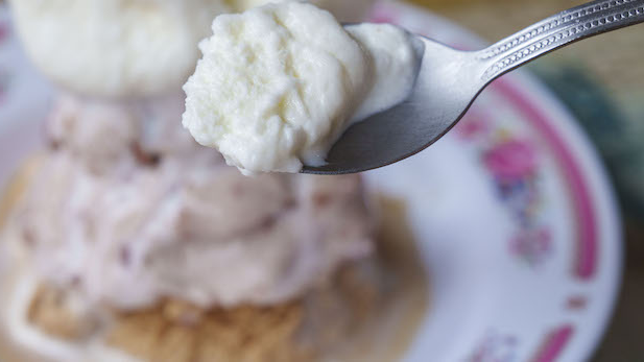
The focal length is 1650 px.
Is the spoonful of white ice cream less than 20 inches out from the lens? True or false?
True
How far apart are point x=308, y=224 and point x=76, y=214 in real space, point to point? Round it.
approx 2 inches
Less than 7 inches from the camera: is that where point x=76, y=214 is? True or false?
False
